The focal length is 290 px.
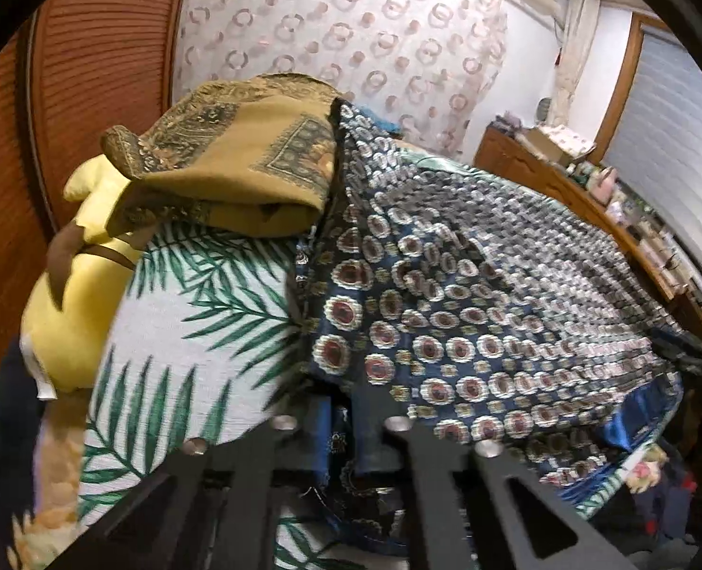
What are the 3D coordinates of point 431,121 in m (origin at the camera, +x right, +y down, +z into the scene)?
(0.581, -1.163, 1.803)

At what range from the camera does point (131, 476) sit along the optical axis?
66mm

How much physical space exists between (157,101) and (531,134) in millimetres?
2069

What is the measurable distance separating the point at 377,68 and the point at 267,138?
190.1cm

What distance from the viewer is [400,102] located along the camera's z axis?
1.704 m

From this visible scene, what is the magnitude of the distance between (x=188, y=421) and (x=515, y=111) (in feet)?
8.491

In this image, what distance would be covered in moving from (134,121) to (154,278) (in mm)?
894

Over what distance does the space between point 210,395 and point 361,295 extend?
3.04 inches

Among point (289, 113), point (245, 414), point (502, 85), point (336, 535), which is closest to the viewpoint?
point (336, 535)

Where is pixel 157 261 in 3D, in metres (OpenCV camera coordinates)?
(-0.108, -0.014, 0.139)

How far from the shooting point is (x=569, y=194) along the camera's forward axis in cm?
122.8

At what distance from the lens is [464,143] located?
77.04 inches

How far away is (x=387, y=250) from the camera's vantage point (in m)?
0.150

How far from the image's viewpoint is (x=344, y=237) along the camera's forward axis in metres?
0.135

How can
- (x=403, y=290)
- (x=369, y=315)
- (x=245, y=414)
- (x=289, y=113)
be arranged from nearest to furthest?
(x=245, y=414), (x=369, y=315), (x=403, y=290), (x=289, y=113)

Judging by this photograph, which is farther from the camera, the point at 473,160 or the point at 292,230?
the point at 473,160

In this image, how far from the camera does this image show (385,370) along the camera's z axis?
114 millimetres

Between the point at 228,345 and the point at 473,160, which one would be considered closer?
the point at 228,345

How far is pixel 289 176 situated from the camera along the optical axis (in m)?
0.156

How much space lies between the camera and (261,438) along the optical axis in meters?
0.067

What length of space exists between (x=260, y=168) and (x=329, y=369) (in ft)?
0.402

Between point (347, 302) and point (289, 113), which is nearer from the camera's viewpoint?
point (347, 302)

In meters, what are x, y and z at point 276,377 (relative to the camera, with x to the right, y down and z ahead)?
(-0.032, 0.040, 0.119)
